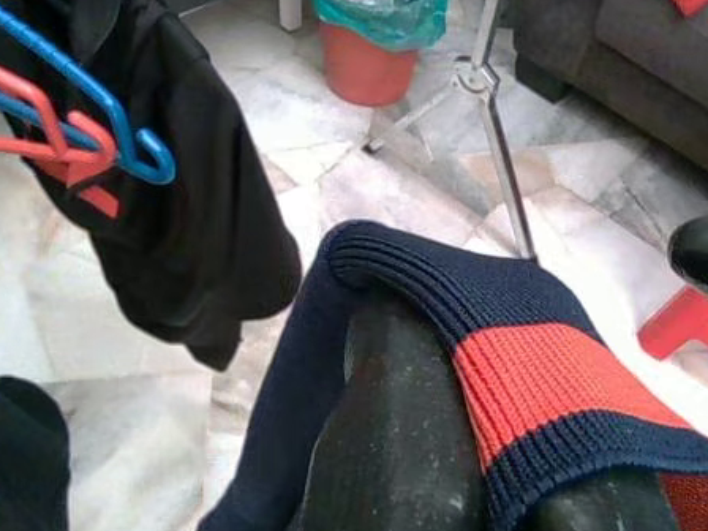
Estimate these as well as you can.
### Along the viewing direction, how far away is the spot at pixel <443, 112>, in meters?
Somewhere near 1.401 meters.

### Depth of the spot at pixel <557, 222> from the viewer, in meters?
1.233 meters, roughly.

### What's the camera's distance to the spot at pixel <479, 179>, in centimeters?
Its depth is about 128.7 centimeters.

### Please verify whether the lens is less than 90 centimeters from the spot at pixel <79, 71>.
Yes.

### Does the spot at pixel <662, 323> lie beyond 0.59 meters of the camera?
Yes.

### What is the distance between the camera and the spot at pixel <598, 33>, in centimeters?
Around 122.8 centimeters.

